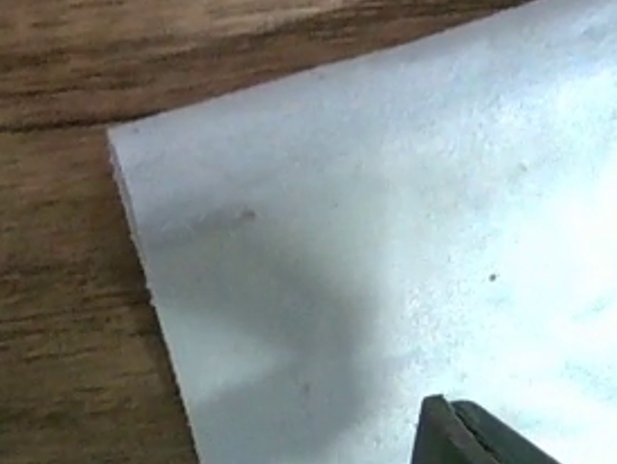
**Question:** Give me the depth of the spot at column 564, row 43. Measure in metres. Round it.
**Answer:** approx. 0.10 m

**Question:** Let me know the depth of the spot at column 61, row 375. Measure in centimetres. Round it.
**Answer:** approx. 10 cm

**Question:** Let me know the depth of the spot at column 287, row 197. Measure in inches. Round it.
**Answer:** approx. 4 in

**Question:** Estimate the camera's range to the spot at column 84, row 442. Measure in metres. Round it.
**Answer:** approx. 0.10 m

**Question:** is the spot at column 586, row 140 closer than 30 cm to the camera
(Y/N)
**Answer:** Y

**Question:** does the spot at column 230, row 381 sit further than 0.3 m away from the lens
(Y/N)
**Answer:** N

